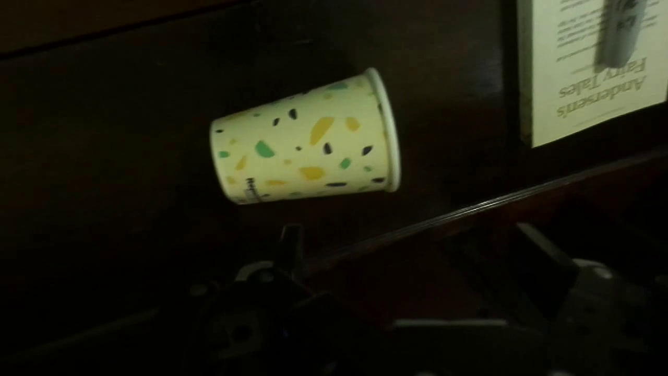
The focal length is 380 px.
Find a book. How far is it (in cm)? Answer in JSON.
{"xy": [576, 78], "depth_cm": 31.3}
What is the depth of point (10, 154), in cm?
25.9
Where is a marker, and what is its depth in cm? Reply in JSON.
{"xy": [623, 36], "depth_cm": 28.7}
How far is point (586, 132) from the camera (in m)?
0.371
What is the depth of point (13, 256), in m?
0.295
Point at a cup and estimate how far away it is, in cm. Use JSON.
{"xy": [305, 143], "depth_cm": 22.3}
